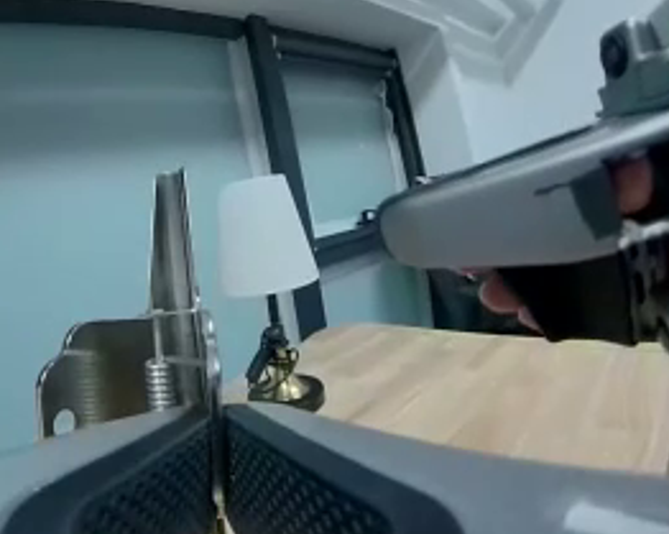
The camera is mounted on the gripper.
1. Find the depth of the point at 443,47.
roughly 177.5cm
2. Need to know the nearer one: the point at 228,31 or the point at 445,364.
the point at 445,364
3. Is the point at 241,62 more remote from the camera than the point at 39,106?
yes
4. Can you estimate how far the point at 228,31 is from the point at 39,106?
roughly 71.5cm
